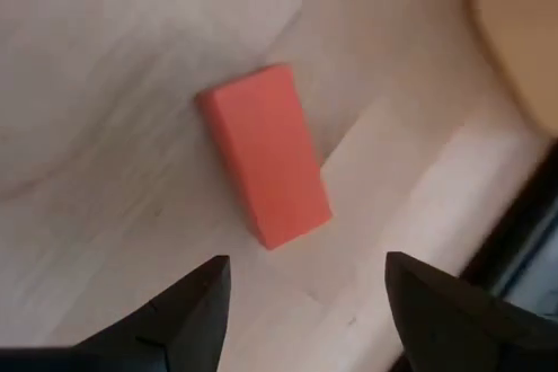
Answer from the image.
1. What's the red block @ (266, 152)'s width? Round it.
About 3 centimeters
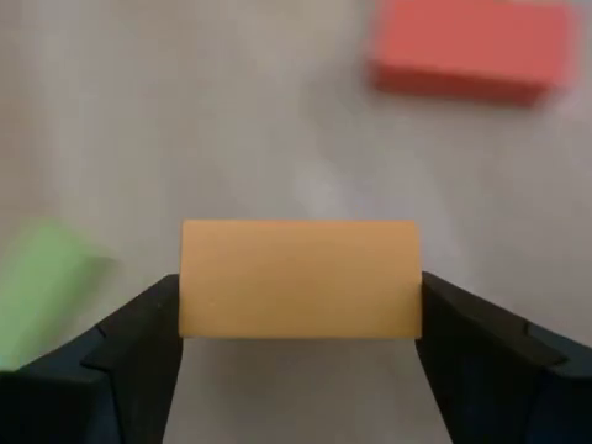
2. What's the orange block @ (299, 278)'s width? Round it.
About 3 centimeters
